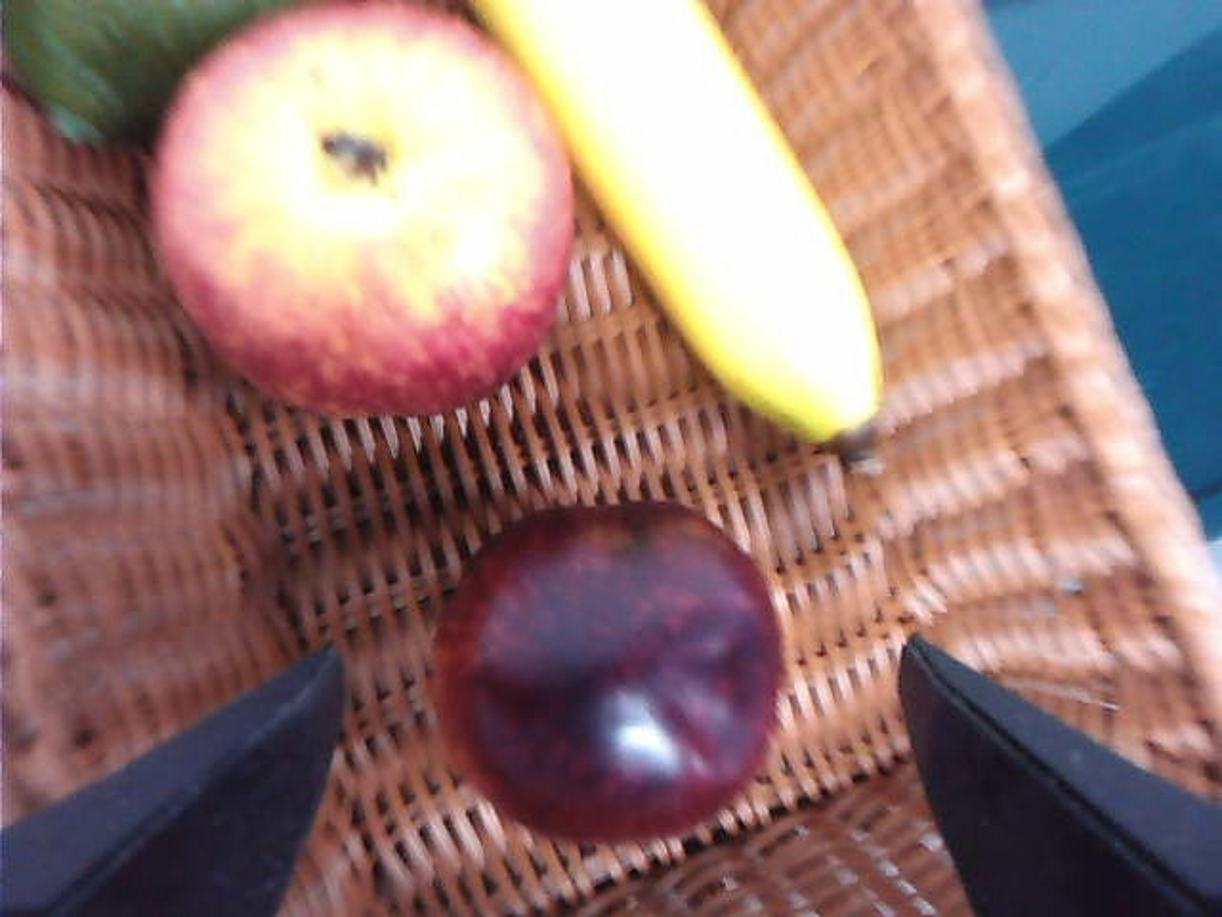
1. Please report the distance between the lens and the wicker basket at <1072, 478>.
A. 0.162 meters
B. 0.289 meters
A
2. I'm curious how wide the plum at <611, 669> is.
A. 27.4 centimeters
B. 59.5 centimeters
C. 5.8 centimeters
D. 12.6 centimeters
C
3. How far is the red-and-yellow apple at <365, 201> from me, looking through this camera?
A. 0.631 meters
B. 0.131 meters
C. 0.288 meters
B
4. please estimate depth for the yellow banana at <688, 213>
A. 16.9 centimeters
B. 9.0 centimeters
A
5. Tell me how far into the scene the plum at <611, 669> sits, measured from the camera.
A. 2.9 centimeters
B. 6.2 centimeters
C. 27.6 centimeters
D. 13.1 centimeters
D
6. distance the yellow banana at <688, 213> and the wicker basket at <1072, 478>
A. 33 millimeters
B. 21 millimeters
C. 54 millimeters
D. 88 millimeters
D
